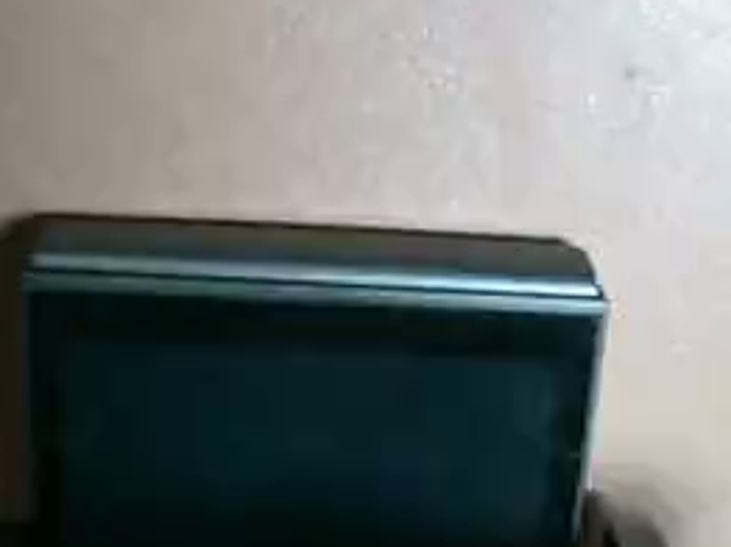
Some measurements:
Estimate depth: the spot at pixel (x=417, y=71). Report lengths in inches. 5.4 inches.
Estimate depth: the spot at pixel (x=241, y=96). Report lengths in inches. 5.5 inches.
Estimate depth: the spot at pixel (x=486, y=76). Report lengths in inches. 5.4 inches.
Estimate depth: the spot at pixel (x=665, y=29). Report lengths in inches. 5.4 inches.
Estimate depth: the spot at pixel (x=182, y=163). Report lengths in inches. 5.6 inches.
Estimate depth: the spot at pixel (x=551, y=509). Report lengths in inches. 5.6 inches.
